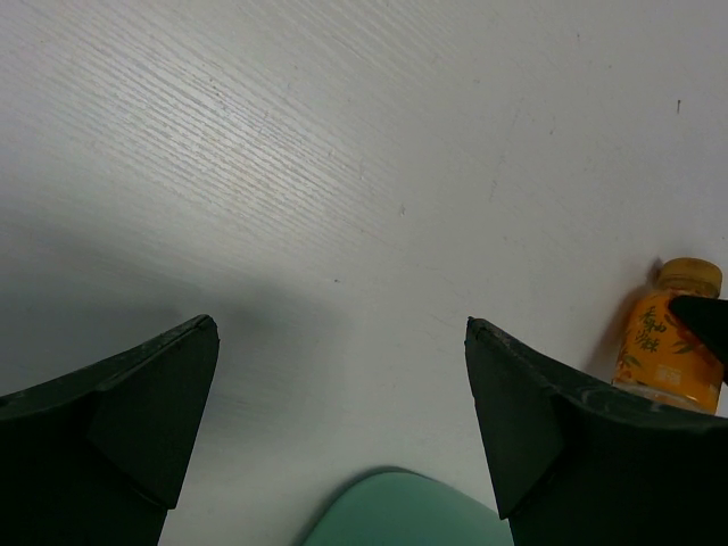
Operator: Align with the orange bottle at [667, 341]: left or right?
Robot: right
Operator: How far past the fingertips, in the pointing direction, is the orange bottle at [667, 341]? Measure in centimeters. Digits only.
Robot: 8.0
